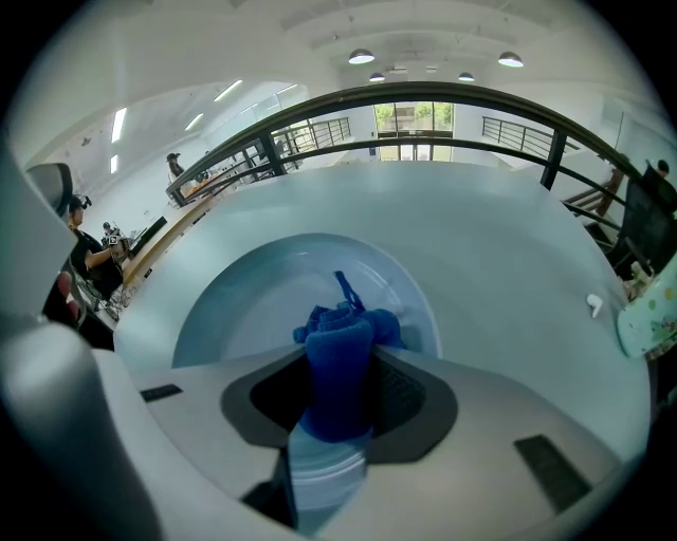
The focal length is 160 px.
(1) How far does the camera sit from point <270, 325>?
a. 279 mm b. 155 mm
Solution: b
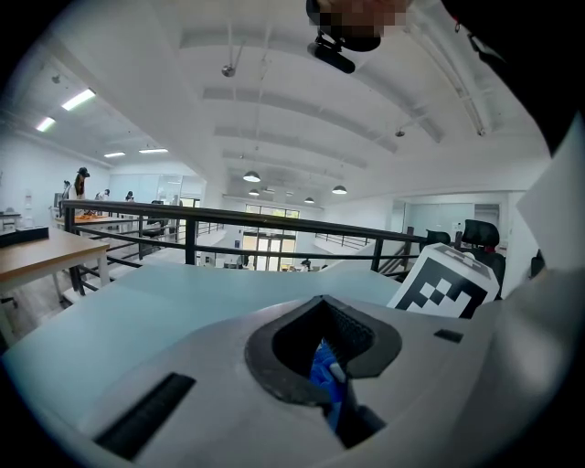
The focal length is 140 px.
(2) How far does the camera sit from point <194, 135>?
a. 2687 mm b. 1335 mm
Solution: a
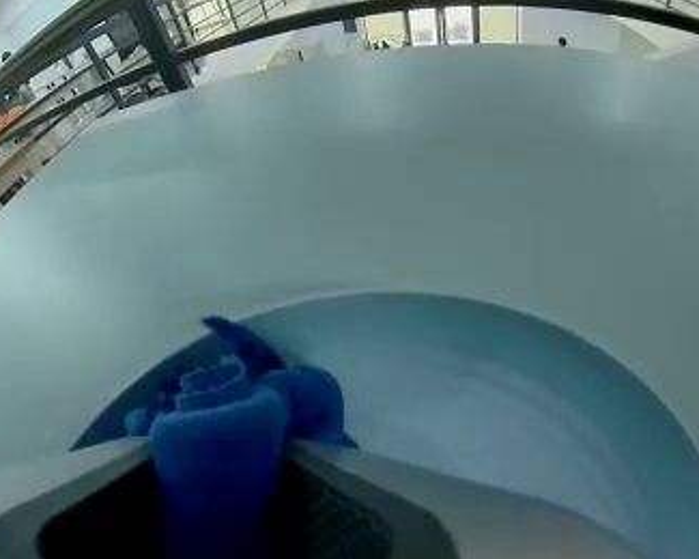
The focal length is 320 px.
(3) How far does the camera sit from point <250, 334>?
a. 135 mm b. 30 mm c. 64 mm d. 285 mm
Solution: a
